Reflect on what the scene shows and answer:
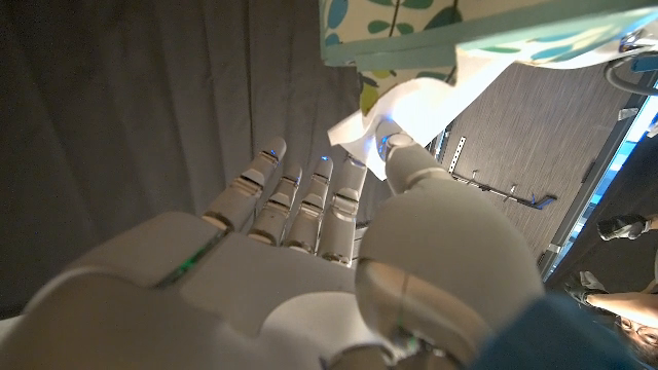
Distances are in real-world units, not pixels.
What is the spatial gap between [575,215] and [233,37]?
6.309 feet

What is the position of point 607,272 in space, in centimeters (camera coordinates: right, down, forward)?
(156.8, 42.1, 131.7)

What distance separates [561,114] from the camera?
132.0 centimetres

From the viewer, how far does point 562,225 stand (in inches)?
56.16

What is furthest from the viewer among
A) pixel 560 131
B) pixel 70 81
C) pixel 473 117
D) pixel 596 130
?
pixel 473 117

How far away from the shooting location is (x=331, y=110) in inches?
28.69

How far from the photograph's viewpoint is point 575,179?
1335 millimetres

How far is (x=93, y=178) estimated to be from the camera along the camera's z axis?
0.503m

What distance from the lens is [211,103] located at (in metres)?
0.563

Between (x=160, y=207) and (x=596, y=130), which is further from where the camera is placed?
(x=596, y=130)

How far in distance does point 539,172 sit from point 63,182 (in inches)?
83.46

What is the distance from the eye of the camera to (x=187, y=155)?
576 millimetres

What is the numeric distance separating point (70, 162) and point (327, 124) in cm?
60.6

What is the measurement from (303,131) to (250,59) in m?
0.222

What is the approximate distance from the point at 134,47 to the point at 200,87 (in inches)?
4.95

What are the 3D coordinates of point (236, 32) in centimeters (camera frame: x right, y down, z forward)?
(-22.4, -34.7, 53.8)

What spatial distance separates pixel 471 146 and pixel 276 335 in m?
2.070

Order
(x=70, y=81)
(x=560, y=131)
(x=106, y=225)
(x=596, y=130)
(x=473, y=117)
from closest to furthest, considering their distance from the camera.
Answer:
(x=70, y=81) → (x=106, y=225) → (x=596, y=130) → (x=560, y=131) → (x=473, y=117)

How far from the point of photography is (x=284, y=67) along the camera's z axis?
2.020 ft

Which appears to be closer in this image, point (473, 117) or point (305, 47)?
point (305, 47)

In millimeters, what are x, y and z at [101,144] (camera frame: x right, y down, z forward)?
(-492, -96, 489)

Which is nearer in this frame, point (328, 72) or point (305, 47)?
point (305, 47)

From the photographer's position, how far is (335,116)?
744 millimetres
